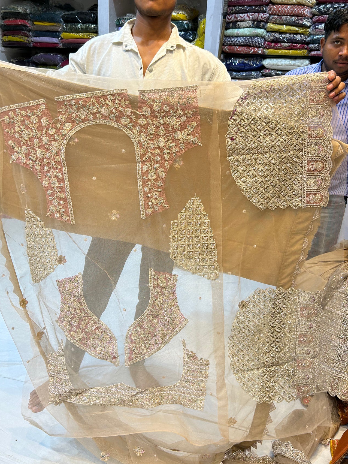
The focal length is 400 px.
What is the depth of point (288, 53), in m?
2.826
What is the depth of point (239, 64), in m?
2.947
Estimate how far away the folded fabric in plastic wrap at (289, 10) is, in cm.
274.8
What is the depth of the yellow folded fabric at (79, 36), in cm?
318.0
